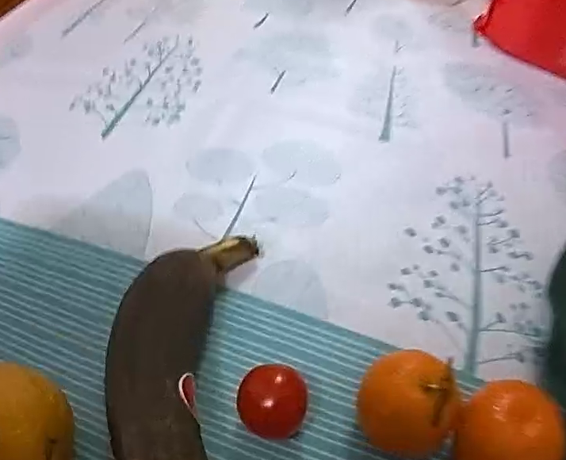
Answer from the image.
Q: Tell me whether the surface at <458, 264> is closer to the camera than the surface at <68, 373>. Yes or no?
A: No.
Q: I'd like the distance from the camera to the surface at <483, 352>. A rough figure will do.
A: Around 21cm.
Q: How far into the scene is the surface at <258, 241>, counting from the camera? A rough figure will do.
A: Around 24cm.
